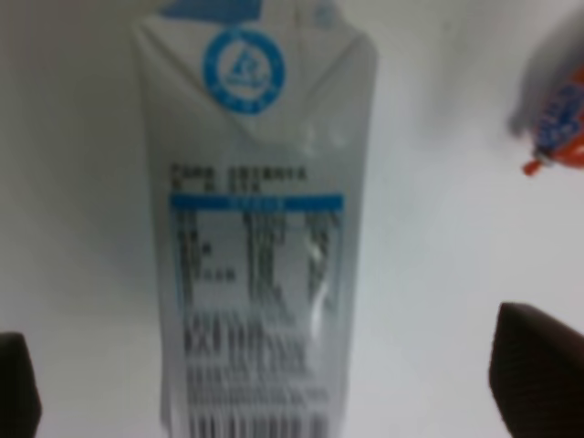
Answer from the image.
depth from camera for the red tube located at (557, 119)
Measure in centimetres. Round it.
It's 15 centimetres away.
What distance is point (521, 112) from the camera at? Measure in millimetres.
Roughly 161 millimetres from the viewpoint.
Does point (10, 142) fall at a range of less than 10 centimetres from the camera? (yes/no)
no
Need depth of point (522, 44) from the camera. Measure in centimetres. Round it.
Looks like 15 centimetres.
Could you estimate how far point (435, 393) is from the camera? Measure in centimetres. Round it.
The depth is 20 centimetres.
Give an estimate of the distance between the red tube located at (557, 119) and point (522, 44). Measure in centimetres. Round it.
It comes to 2 centimetres.
